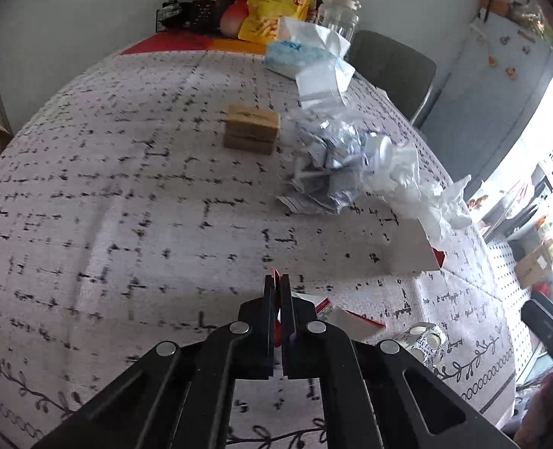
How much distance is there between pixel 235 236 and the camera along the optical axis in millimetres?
150

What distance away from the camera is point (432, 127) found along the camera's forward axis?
101.8 centimetres

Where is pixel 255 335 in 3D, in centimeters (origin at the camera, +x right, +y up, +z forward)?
(-0.7, -3.9, 7.6)

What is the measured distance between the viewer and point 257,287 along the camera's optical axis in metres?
0.133

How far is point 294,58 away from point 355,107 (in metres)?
0.131

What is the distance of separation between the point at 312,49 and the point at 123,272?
0.404m

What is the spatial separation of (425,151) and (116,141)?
0.429 m

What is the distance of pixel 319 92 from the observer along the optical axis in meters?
0.208

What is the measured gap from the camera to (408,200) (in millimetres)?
169

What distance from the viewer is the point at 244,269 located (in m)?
0.138

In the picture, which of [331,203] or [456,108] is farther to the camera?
[456,108]

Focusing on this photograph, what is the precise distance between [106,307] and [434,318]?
22.7 cm

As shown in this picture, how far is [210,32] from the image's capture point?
20.44 inches

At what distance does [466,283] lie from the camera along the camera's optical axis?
17.3cm

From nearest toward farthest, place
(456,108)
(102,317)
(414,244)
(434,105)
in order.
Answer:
(102,317)
(414,244)
(456,108)
(434,105)

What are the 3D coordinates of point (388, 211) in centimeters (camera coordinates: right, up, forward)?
(10.3, 1.2, 20.0)

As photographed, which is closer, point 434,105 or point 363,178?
point 363,178

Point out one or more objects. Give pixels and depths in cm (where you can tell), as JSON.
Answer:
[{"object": "yellow snack bag", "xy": [274, 5]}, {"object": "brown block", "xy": [251, 129], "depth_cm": 18.2}, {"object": "red-and-white paper wrapper", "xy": [345, 315], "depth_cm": 13.4}, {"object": "crumpled printed wrapper", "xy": [332, 161], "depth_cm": 13.8}, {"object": "blister pack", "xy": [425, 340], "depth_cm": 11.1}, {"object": "tissue pack", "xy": [297, 56], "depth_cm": 31.5}]
